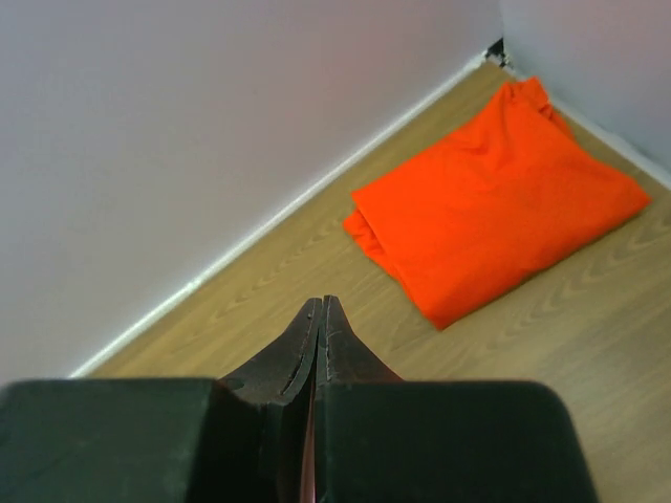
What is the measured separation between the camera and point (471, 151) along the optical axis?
1.515 ft

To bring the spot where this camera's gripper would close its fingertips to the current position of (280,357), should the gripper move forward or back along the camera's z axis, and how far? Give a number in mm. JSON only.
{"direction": "back", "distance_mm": 59}

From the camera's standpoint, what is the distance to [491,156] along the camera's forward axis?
45.0cm

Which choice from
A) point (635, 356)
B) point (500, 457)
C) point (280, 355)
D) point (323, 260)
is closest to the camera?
point (500, 457)

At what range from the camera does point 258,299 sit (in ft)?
1.808

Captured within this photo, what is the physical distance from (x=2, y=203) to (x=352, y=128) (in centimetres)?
40.3

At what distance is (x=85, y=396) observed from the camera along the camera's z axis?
1.31 inches

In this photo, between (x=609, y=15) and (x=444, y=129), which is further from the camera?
(x=444, y=129)

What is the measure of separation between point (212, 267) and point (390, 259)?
295 millimetres

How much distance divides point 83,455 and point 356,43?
0.502m

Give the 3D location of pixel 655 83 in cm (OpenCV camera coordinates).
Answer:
(29.3, -15.8, 37.7)

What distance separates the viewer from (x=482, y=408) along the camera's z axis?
0.032 m

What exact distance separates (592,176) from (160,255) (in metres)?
0.520

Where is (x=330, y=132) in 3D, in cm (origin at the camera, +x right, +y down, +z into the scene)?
(-0.9, -15.8, 53.7)

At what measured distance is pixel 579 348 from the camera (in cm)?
36.5

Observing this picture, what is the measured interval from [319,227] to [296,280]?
0.251ft

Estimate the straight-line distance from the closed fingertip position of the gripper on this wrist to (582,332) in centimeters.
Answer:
31.9

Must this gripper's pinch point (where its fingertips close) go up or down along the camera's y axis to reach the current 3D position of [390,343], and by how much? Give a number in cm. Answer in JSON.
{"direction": "down", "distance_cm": 7.6}

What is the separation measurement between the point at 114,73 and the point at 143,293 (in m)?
0.327

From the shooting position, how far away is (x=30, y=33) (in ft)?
1.092

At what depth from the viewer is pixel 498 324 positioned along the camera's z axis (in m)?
0.404

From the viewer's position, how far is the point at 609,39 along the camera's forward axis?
0.389 meters

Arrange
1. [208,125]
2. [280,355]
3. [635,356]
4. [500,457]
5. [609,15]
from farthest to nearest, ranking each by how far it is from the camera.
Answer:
[208,125]
[609,15]
[635,356]
[280,355]
[500,457]

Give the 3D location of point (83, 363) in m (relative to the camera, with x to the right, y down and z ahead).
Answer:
(-0.408, 0.175, 0.658)

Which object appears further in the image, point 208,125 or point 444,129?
point 444,129

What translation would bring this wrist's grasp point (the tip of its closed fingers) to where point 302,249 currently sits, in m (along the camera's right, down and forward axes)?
(-0.041, -0.025, 0.401)
